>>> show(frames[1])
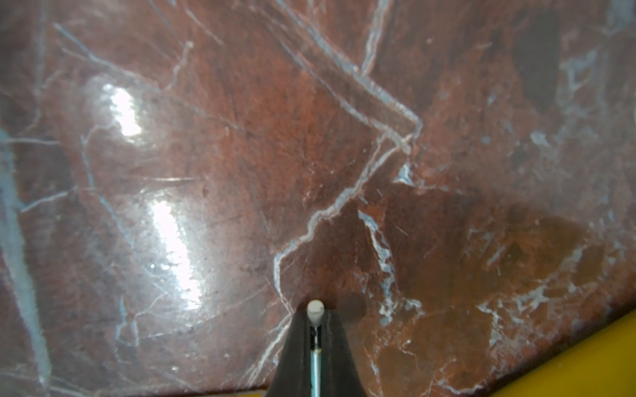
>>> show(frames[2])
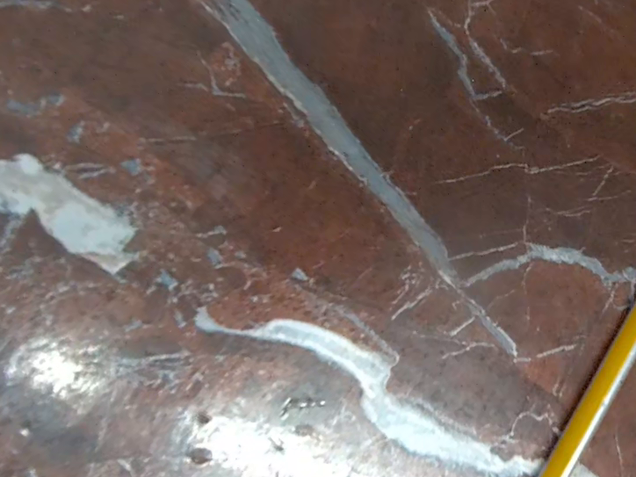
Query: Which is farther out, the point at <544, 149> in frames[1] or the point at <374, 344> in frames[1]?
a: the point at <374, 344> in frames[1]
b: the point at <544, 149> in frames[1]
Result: a
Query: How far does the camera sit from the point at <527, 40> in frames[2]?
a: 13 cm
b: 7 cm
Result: a
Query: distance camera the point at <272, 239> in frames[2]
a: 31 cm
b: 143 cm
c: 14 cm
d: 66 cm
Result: c
